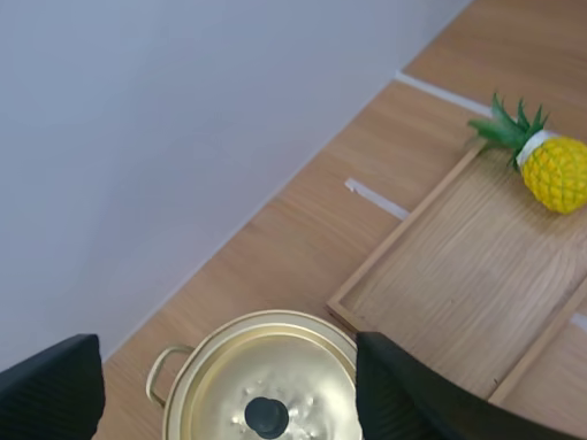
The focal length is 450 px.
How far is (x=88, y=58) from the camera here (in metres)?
0.29

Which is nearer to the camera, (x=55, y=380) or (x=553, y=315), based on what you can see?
(x=55, y=380)

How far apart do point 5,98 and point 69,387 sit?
9.46 inches

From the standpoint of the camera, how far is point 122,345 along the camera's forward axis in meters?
0.47

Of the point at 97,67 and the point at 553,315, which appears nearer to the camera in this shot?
the point at 97,67

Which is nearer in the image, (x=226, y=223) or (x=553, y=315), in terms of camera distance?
(x=553, y=315)

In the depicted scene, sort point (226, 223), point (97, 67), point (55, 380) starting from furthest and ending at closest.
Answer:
point (226, 223), point (97, 67), point (55, 380)

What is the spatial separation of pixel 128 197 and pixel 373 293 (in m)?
0.24

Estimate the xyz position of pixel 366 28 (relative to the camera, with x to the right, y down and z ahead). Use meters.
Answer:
(0.078, -0.205, 0.488)

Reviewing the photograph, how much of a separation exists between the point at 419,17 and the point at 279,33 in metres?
0.24

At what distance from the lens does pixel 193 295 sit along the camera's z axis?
47.9 cm

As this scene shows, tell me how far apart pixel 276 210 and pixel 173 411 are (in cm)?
24.9

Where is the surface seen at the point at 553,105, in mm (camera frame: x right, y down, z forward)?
(282, -125, 500)

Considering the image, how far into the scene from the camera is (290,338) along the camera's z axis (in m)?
0.36

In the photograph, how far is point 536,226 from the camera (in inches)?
16.64

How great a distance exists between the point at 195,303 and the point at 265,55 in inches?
10.23

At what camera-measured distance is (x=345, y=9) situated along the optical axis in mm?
449

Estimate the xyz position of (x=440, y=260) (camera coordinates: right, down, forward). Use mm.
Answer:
(138, 38, 428)

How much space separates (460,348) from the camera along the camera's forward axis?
0.38 metres

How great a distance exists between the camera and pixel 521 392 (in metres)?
0.36

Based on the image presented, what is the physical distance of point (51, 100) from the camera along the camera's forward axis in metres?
0.29

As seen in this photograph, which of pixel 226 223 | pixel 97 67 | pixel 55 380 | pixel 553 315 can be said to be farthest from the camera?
pixel 226 223

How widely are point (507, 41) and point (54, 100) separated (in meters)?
0.52
